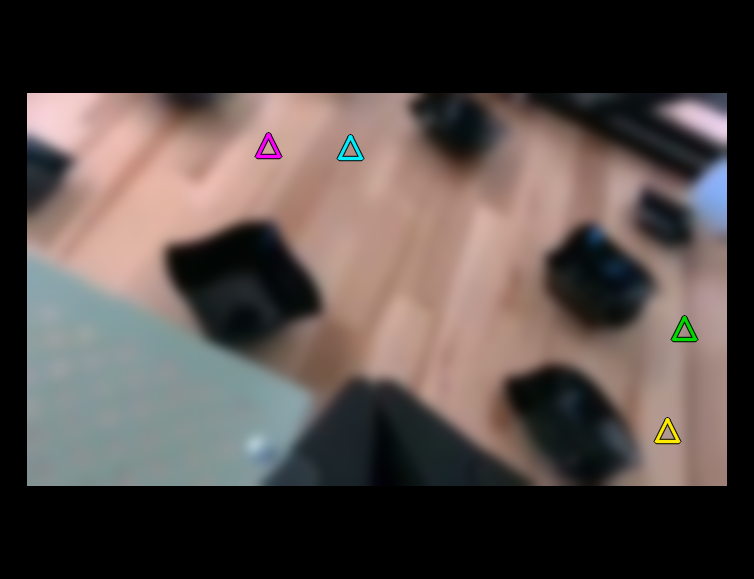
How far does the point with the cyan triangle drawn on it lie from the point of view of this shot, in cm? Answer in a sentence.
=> I'd say 52.6 cm.
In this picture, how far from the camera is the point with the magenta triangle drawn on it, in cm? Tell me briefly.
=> Somewhere near 49.2 cm.
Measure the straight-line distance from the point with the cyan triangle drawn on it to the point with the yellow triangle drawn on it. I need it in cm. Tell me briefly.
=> Straight line: 36.5 cm.
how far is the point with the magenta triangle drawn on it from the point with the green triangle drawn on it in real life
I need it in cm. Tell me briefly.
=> roughly 42.1 cm
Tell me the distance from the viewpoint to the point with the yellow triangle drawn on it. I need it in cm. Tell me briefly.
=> 46.8 cm from the camera.
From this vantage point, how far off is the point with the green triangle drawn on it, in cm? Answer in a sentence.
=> I'd estimate 54.3 cm.
